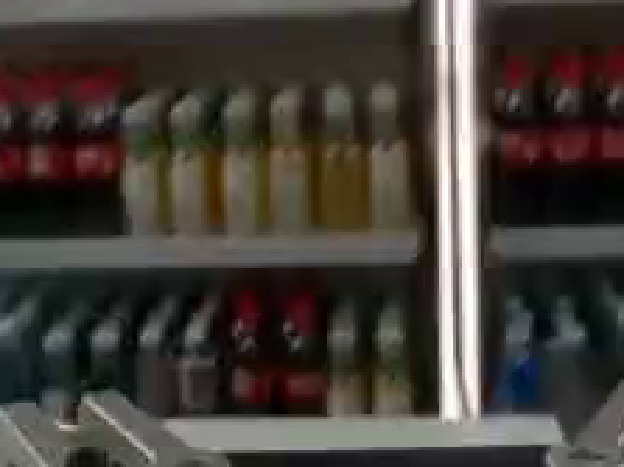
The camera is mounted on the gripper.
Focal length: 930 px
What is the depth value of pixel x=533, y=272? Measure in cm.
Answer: around 134.1 cm
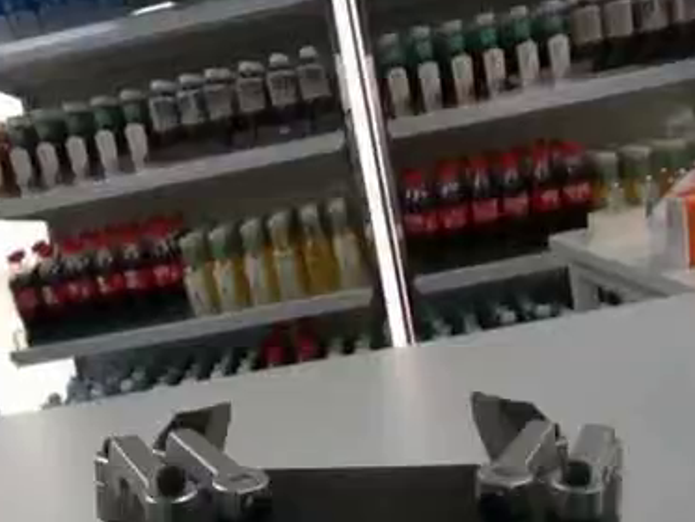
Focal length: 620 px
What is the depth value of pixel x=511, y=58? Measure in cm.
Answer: around 141.2 cm
